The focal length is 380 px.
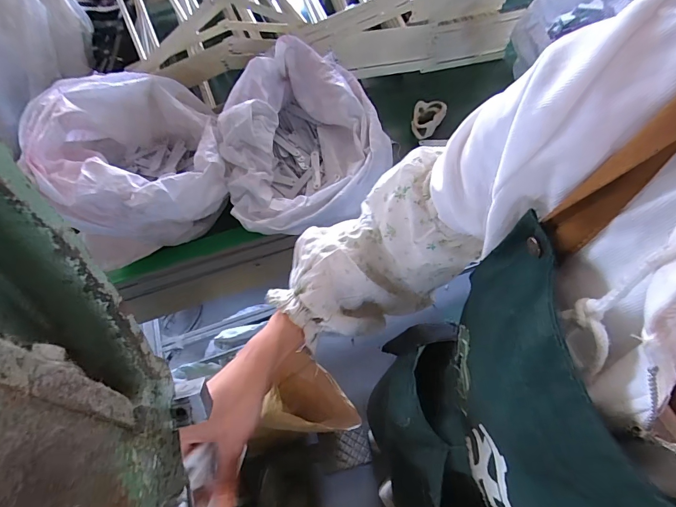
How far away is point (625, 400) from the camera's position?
167mm

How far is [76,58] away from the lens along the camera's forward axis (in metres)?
0.885

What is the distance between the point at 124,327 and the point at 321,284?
179 mm

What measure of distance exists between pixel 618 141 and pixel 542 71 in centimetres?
5.3

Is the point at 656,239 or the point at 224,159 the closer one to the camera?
the point at 656,239

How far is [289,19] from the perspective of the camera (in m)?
0.834

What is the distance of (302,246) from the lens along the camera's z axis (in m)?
0.369

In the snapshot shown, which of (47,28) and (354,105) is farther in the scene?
(47,28)

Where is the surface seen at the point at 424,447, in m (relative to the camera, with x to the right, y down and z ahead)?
(0.103, 0.233, 0.442)

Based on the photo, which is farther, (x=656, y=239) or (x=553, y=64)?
(x=553, y=64)

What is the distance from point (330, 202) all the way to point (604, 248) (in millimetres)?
483

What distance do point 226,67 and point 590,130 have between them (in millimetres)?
856

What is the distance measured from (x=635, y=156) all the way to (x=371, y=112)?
603 millimetres

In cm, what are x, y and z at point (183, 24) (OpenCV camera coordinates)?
(-30.9, -45.5, 77.8)

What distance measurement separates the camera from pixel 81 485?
12.0 centimetres

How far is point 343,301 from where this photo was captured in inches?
14.81

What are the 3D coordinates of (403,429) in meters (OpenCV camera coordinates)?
(0.087, 0.234, 0.492)

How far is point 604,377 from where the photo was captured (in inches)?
7.22

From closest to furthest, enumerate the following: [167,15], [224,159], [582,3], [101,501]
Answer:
[101,501] → [224,159] → [582,3] → [167,15]

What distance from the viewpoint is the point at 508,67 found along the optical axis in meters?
1.032

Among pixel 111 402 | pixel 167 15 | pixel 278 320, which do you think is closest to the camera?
pixel 111 402

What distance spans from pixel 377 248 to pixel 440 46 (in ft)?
2.524

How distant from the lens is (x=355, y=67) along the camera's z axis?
0.935 metres
